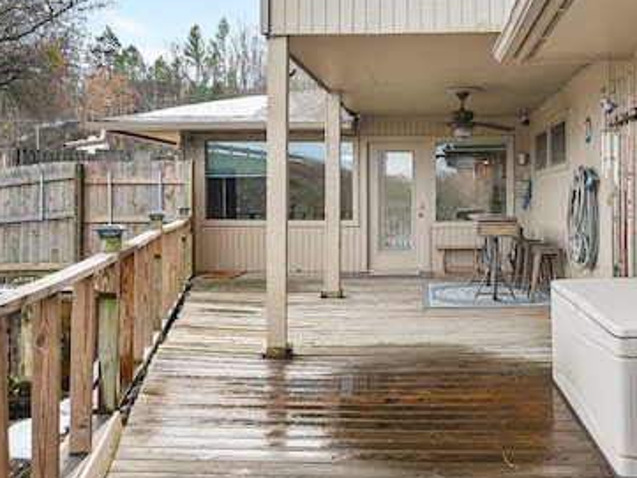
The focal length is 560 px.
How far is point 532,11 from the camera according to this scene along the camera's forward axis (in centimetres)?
287

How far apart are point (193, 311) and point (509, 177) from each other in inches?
183

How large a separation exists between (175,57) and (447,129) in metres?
20.7

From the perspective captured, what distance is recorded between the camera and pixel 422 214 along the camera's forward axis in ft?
26.5

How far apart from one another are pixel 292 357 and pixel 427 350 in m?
1.01

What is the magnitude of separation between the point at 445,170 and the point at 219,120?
3.22 metres

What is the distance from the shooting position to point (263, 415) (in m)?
3.29

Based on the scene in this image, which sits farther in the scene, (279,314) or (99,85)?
(99,85)

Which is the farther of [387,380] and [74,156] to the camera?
[74,156]

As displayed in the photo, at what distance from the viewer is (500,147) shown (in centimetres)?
784

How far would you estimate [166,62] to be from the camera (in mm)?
25924

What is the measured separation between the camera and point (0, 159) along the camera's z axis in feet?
34.3

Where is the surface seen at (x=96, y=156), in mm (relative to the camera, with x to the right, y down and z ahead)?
(-5672, -2233, 15809)

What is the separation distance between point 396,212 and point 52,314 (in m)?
6.29

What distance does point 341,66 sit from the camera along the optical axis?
17.1 feet

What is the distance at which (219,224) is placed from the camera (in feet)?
28.0

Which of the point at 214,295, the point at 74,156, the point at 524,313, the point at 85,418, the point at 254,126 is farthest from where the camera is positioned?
the point at 74,156

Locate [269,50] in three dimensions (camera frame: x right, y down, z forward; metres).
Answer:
(-0.36, -1.42, 4.24)

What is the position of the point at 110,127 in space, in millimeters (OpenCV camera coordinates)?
(-2776, -1548, 8188)

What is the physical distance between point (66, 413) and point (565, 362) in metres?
3.57

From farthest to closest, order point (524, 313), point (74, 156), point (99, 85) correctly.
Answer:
point (99, 85) > point (74, 156) > point (524, 313)

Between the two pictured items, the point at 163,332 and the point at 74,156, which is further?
the point at 74,156

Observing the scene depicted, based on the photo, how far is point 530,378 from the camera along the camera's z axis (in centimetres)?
354
